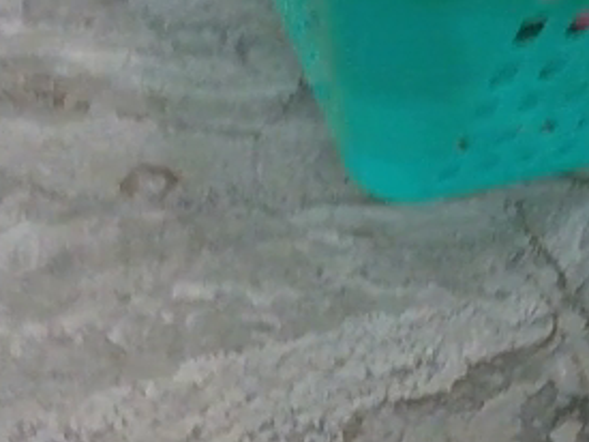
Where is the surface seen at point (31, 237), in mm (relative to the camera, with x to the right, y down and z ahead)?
(-64, 4, 208)

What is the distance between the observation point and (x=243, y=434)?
178 millimetres

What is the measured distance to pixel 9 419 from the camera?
17.9cm

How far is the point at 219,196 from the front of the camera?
218mm

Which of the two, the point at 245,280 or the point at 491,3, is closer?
the point at 491,3

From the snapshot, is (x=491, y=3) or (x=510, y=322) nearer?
(x=491, y=3)

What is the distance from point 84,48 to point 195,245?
0.079 meters

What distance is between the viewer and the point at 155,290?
0.200 metres

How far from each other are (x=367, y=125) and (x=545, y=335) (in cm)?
6.6

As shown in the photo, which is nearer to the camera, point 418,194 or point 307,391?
point 307,391

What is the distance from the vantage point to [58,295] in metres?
0.198

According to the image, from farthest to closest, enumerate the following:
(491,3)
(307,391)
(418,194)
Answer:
(418,194) > (307,391) > (491,3)

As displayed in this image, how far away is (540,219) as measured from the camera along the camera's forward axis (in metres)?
0.216

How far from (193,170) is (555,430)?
11.1 centimetres

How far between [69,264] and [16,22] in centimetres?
9.1

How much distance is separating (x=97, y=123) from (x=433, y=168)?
9.4 centimetres

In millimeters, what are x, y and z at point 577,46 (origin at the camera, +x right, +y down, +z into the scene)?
(53, -33, 156)

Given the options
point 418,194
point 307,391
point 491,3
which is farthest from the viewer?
point 418,194

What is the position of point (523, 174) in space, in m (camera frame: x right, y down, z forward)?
(0.060, -0.012, 0.216)

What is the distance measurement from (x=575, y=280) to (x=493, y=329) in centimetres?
2.7

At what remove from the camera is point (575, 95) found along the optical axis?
176mm

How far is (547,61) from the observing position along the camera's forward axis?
0.160 m

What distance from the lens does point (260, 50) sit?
0.828ft
